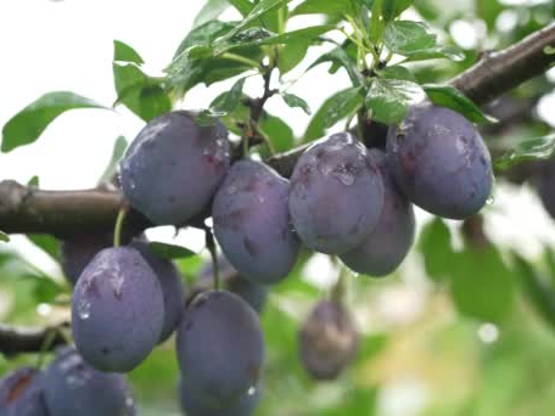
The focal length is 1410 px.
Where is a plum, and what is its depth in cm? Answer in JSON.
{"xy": [117, 310], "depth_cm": 50.5}
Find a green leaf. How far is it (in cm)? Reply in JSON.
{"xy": [272, 38], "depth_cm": 47.2}
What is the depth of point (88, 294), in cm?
50.7
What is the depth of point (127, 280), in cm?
51.2
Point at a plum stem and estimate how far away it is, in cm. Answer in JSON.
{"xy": [213, 259], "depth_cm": 56.6}
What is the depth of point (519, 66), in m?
0.547
